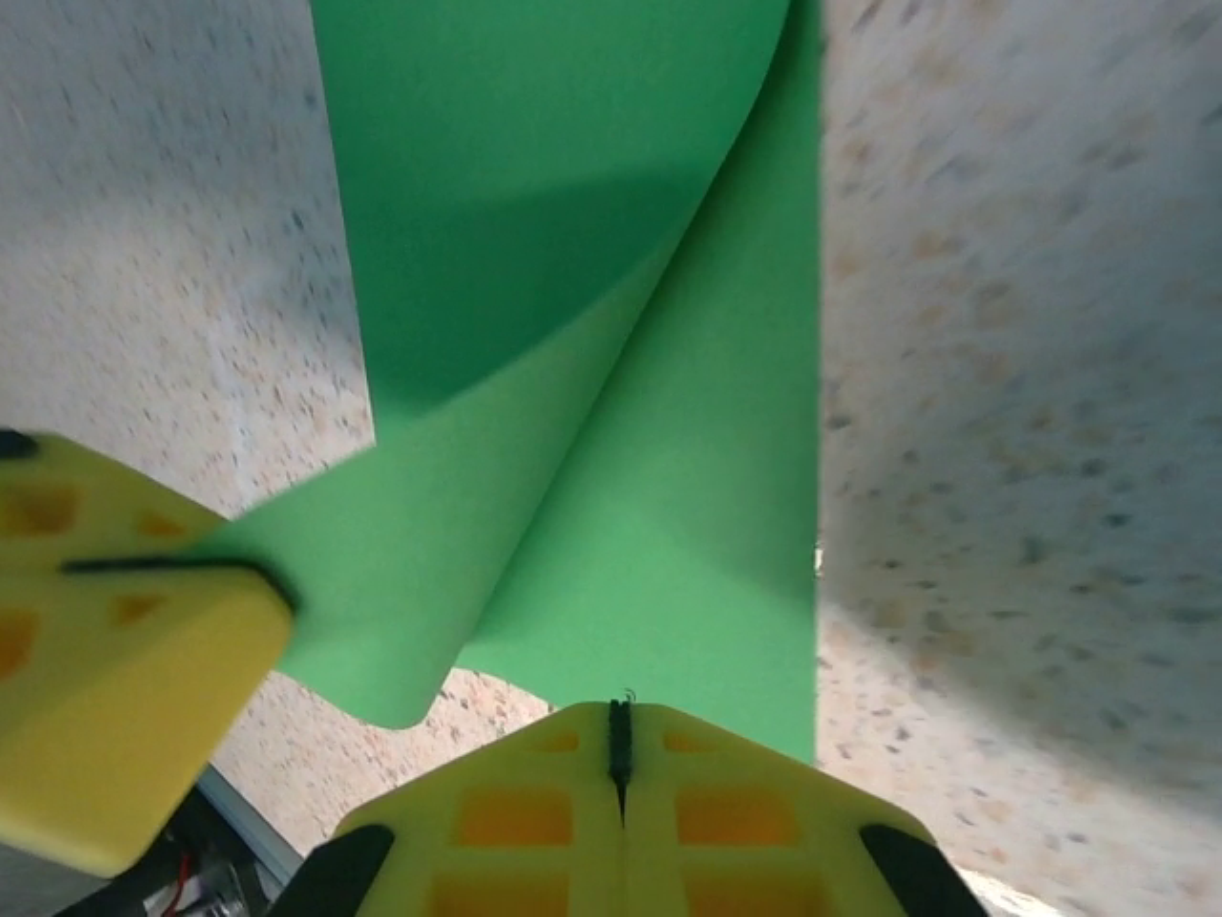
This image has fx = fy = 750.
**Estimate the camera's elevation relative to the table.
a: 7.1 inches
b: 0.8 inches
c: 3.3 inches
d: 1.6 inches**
c

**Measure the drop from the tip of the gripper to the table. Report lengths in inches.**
1.2 inches

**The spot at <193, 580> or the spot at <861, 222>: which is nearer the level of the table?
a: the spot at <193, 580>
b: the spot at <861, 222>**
b

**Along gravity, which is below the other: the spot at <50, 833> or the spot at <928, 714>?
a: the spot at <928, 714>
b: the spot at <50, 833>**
a

